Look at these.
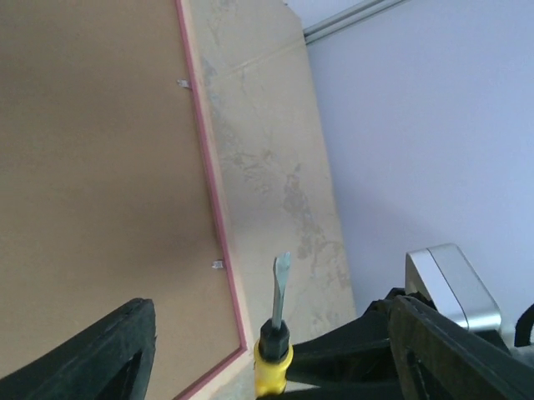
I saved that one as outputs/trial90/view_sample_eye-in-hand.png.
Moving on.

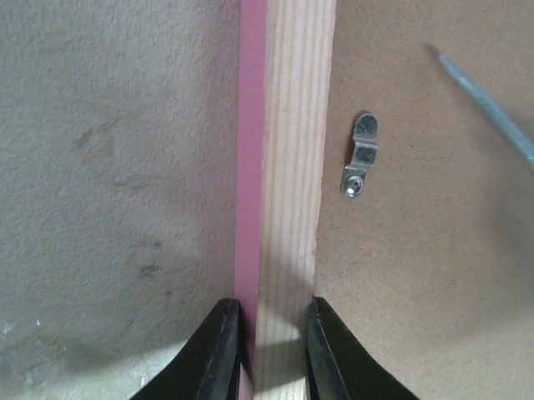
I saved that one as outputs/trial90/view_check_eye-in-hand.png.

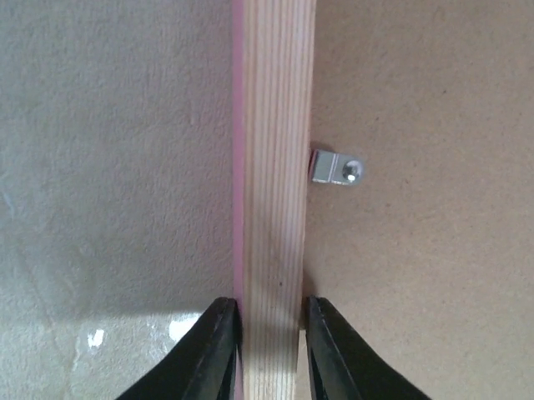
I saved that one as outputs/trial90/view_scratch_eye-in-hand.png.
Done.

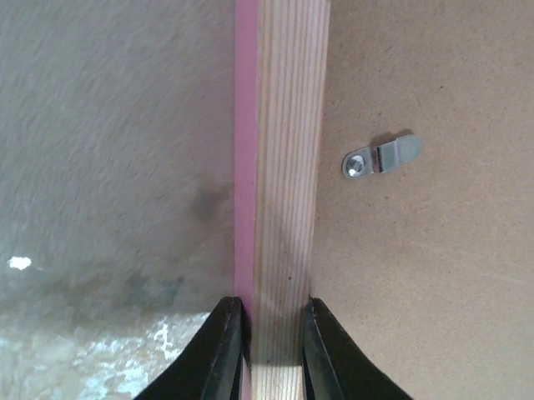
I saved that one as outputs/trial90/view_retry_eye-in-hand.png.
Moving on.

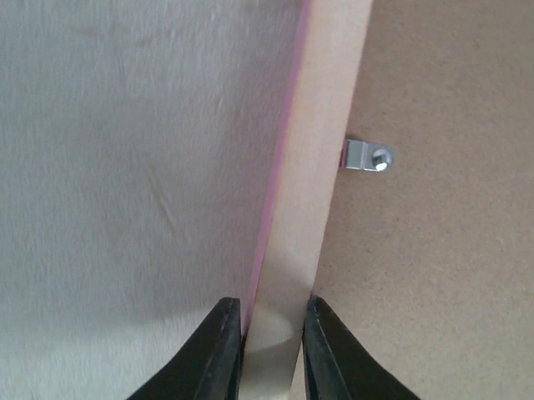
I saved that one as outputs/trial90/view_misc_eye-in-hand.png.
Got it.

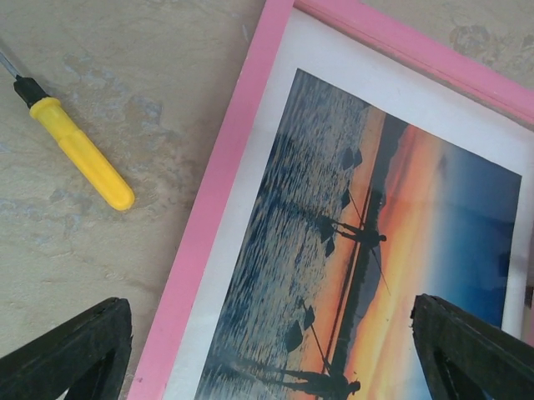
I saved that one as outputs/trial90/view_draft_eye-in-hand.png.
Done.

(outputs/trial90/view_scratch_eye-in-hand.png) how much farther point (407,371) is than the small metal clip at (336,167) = 31 millimeters
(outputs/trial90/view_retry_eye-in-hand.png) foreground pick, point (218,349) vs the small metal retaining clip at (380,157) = point (218,349)
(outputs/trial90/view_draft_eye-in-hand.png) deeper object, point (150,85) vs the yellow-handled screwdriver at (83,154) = point (150,85)
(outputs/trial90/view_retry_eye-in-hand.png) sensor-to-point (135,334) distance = 94 millimeters
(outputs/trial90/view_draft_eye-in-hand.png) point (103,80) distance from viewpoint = 224 millimeters
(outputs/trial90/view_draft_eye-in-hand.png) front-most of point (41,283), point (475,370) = point (475,370)
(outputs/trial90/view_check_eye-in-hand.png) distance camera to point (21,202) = 72 millimeters
